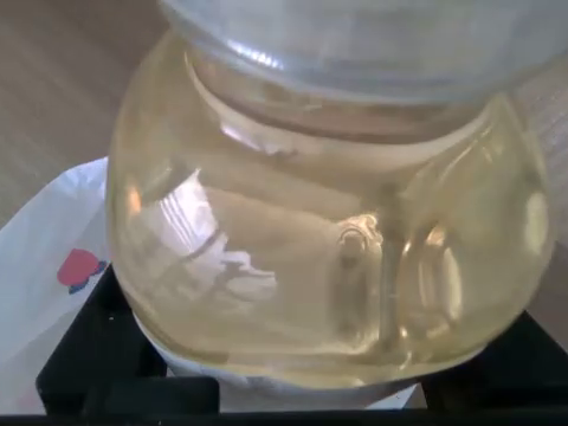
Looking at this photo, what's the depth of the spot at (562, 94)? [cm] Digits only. 30.0
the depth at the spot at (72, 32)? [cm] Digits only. 37.6
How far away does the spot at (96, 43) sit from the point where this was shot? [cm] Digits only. 37.7
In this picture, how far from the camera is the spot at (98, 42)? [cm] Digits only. 37.8
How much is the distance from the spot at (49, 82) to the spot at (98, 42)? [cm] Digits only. 7.3
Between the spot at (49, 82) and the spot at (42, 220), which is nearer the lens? spot at (42, 220)
